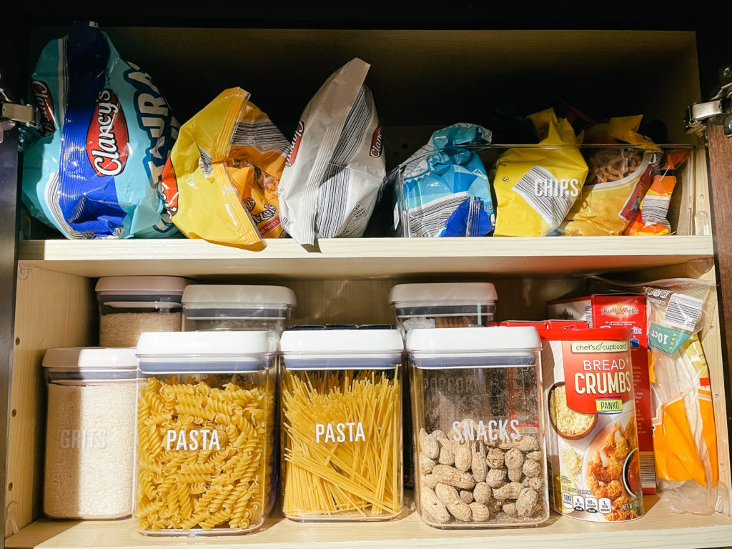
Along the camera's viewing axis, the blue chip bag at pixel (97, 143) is 23 inches out.
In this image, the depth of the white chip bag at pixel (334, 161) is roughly 24 inches.
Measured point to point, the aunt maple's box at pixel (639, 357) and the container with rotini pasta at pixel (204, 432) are 17 inches apart.
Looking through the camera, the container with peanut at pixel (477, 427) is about 23 inches away.
